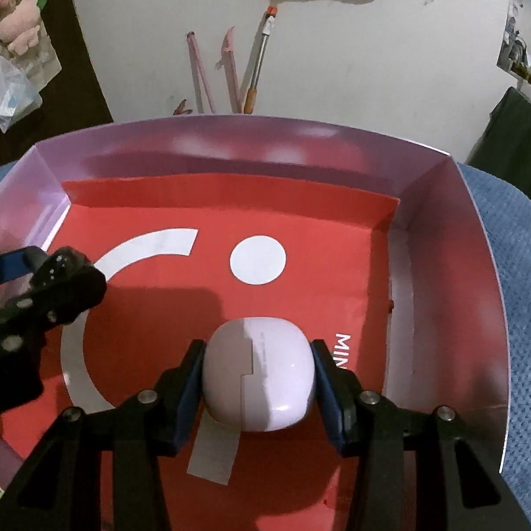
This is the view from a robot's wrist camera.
Exceeds 20 mm in width: the pale lilac pebble-shaped case at [261, 377]?

Yes

How far does the white label strip at [212, 451] sit from the bottle at [58, 262]?

Approx. 122 mm

How far away from the viewer does the white label strip at [212, 451] sit?

Approx. 104 mm

